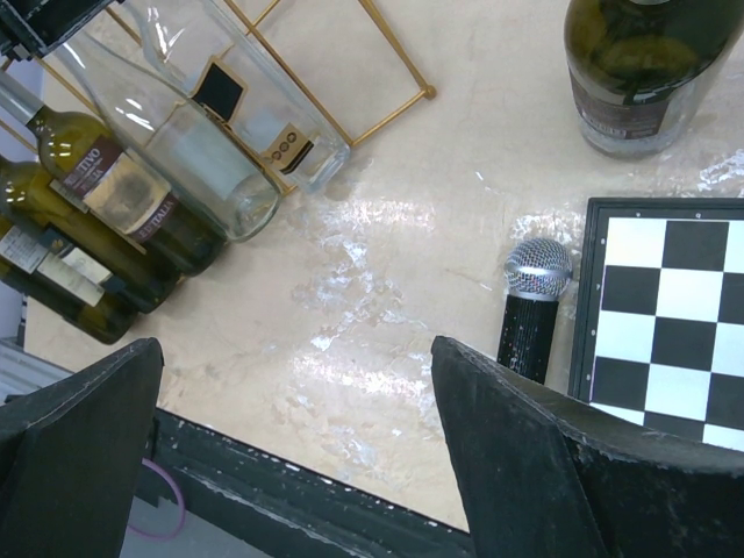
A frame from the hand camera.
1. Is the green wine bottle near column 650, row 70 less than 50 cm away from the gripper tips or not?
yes
